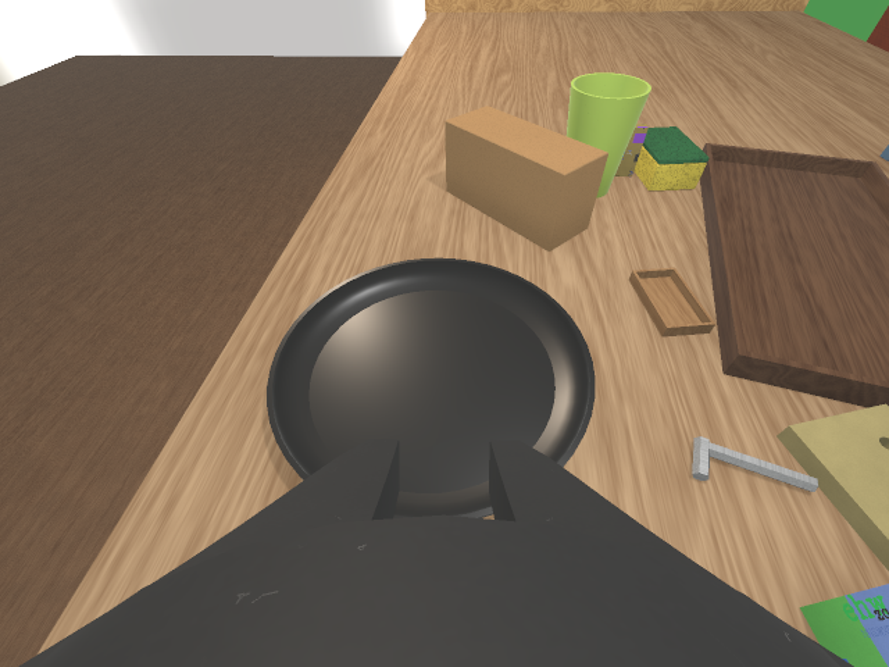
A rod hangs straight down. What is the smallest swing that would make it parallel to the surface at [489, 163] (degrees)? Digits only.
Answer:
0
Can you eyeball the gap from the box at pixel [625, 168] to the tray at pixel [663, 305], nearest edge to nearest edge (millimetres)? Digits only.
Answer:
196
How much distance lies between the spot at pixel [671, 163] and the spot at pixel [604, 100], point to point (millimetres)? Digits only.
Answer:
129
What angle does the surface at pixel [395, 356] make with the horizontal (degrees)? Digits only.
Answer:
0
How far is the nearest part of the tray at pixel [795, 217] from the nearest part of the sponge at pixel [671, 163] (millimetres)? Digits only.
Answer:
7
